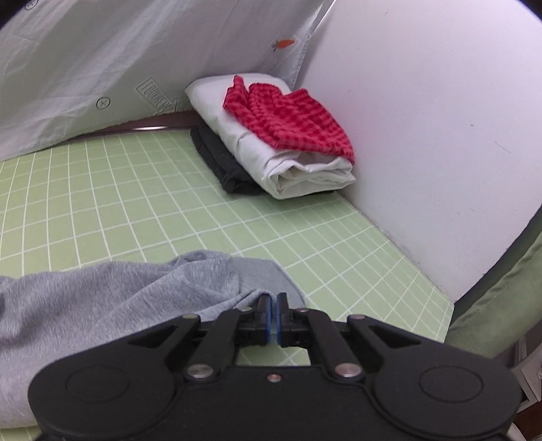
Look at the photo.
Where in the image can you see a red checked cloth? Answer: x=291, y=115
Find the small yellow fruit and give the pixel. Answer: Not in this picture
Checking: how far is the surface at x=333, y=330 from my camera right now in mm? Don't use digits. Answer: Seventy-eight millimetres
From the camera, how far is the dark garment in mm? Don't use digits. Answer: Three hundred ninety millimetres
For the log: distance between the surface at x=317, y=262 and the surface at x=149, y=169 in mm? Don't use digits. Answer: Three hundred one millimetres
